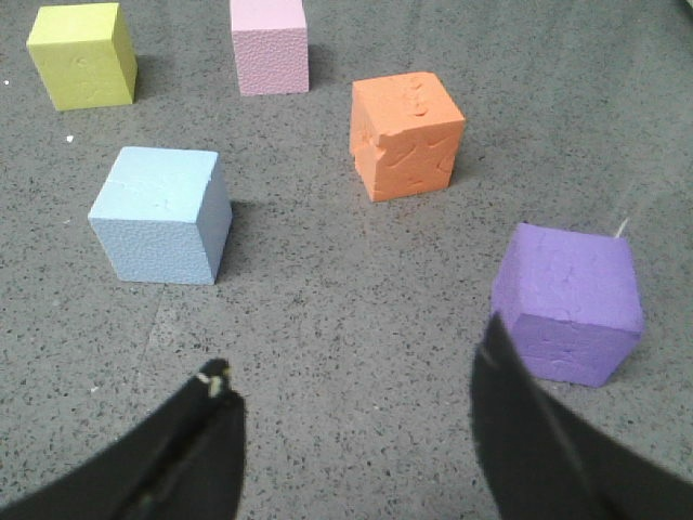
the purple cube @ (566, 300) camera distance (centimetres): 26
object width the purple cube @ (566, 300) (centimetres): 8
